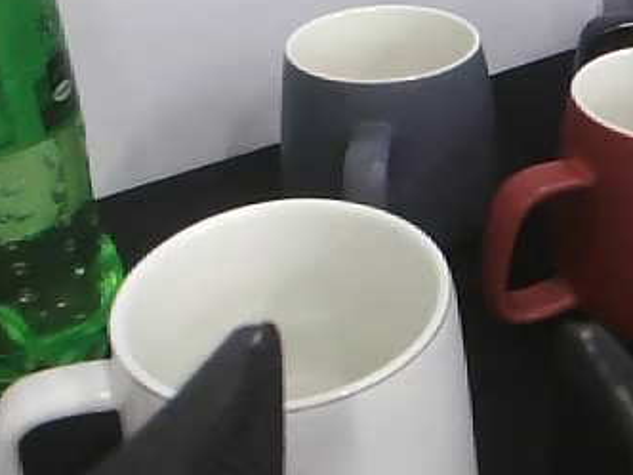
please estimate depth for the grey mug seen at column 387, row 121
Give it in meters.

Somewhere near 0.334 meters.

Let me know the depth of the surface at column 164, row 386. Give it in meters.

Approximately 0.211 meters.

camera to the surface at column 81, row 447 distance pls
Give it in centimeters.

It's about 31.5 centimeters away.

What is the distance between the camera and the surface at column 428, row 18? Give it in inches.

About 15.0 inches from the camera.

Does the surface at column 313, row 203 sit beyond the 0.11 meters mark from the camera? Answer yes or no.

Yes.

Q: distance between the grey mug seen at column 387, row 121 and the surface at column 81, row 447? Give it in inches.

Close to 5.8 inches.

